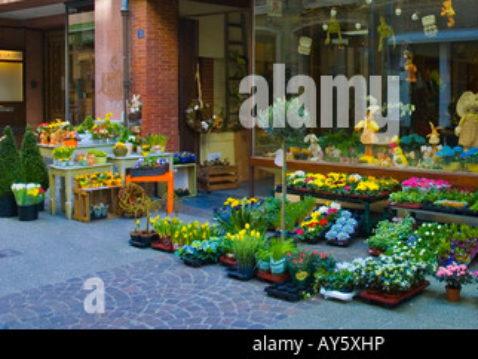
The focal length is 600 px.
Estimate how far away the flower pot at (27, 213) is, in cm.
996.9
